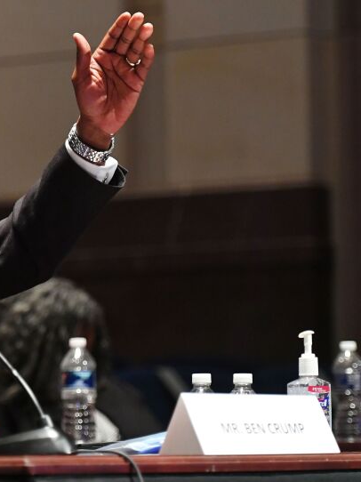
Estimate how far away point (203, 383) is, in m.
5.02
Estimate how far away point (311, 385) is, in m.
5.25
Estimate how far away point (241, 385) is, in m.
4.95
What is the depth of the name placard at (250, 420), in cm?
424.2
